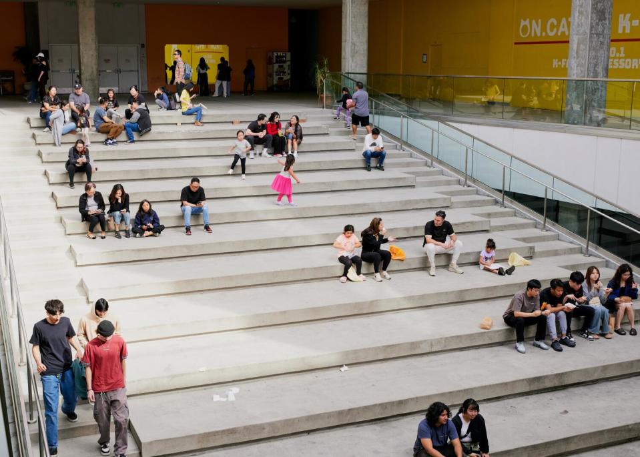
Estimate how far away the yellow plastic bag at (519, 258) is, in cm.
1314.1
